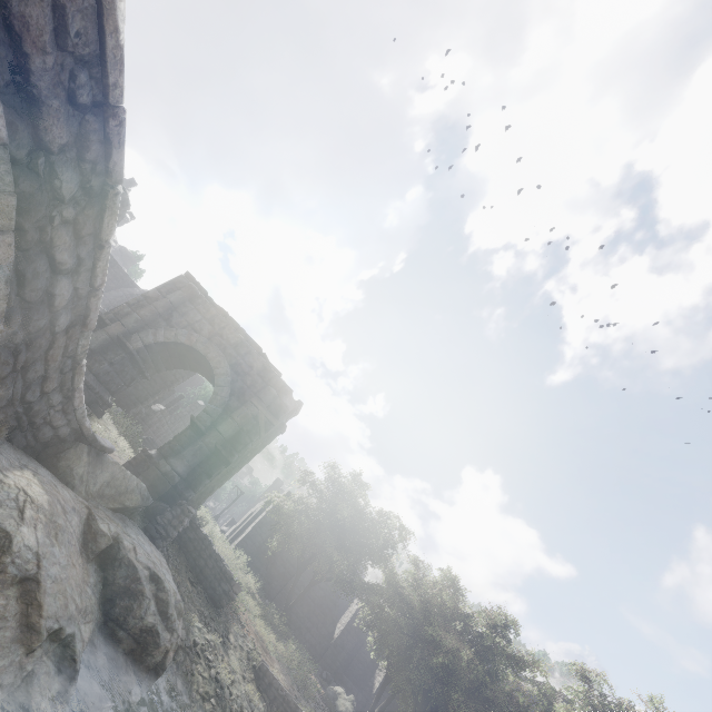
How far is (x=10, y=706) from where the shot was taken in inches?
162

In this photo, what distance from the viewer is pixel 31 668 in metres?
4.18

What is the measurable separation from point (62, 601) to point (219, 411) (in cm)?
877

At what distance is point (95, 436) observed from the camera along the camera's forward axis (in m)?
7.29

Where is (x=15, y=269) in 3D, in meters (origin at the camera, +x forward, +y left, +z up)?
(3.31, 3.17, 0.80)

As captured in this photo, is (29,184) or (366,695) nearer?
(29,184)

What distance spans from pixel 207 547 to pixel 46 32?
12.9 metres

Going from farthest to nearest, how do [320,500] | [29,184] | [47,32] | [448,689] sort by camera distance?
[320,500] > [448,689] > [29,184] > [47,32]

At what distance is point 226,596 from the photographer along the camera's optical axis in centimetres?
1114

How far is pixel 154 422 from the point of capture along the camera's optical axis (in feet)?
93.4

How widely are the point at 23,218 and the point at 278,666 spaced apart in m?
15.2

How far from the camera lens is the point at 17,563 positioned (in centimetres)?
412

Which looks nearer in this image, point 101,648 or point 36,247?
point 36,247

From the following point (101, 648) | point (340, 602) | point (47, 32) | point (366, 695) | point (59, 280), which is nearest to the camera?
point (47, 32)

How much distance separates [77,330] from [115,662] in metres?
5.69

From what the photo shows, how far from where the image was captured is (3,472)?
4.46m

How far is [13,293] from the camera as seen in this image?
349cm

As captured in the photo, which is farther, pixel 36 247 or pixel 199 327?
pixel 199 327

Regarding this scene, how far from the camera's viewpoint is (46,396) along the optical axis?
16.9 feet

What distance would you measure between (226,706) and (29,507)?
7.16m

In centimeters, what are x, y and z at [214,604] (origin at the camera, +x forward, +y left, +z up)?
(1096, 437, -766)

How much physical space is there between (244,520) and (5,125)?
39.2 meters

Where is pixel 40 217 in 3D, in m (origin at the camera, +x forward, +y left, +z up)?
(3.11, 2.75, 1.21)
